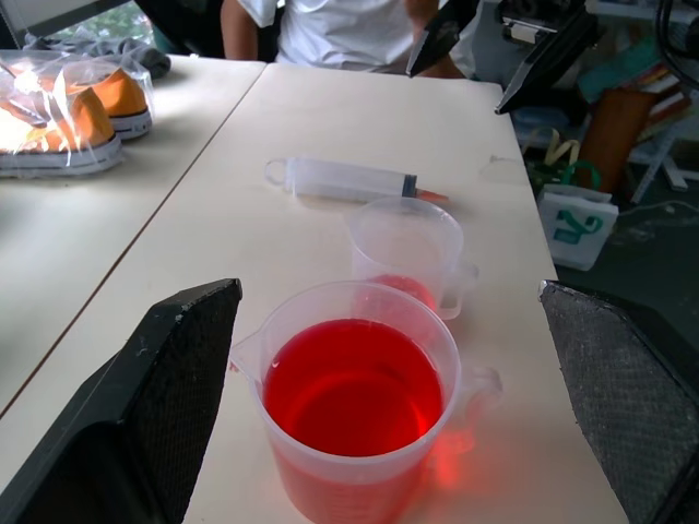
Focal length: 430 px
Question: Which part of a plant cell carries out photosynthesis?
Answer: The chloroplast

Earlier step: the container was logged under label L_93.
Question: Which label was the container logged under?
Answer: L_93

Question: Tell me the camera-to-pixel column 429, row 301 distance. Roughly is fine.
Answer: About 293 mm

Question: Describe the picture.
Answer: Two clear plastic jugs with red liquid and a large syringe sit on a pale table between black gripper jaws, with orange shoes in a plastic bag to the left and a person in white behind.

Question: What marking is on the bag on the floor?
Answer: The white bag has a green logo on it.

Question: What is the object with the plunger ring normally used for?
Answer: Drawing up and dispensing liquid

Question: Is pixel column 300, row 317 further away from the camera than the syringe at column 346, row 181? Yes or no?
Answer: No

